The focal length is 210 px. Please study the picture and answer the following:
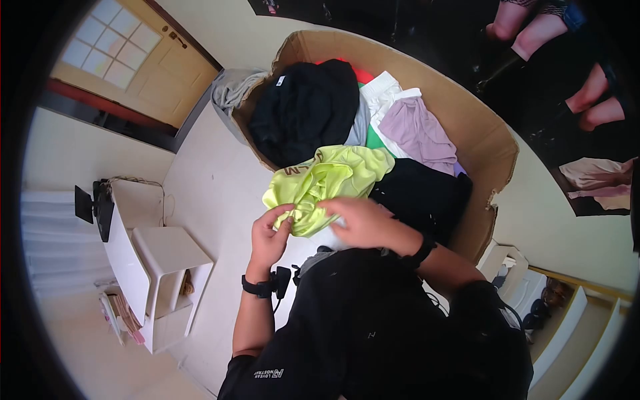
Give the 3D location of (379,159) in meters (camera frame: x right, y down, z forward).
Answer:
(0.123, -0.129, 0.543)

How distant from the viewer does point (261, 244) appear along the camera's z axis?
34.4cm

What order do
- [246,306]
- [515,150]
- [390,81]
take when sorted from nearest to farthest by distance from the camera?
[246,306], [515,150], [390,81]

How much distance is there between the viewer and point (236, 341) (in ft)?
1.041

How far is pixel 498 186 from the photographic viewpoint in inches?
16.88

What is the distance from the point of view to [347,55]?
1.866 ft

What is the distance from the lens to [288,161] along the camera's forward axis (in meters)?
0.549

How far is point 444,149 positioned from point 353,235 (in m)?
0.496

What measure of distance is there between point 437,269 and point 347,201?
19.8cm

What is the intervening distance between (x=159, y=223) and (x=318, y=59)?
219.7 centimetres

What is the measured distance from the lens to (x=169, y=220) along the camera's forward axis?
5.278ft

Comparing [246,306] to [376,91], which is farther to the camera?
[376,91]

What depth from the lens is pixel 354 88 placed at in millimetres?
532

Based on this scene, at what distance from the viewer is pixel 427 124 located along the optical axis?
57.0cm

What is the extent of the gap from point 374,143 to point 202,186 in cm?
161.6

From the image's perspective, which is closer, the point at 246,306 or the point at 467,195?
the point at 246,306

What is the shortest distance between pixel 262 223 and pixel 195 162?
177.0cm

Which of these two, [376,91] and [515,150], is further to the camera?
[376,91]

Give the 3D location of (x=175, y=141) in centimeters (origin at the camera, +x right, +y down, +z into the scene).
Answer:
(-171.4, -69.6, 163.9)

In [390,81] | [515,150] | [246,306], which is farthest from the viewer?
[390,81]

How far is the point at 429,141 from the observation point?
23.34 inches

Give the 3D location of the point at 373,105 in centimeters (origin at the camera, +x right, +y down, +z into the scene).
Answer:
(12.0, -30.5, 56.0)

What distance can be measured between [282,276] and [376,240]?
0.699ft
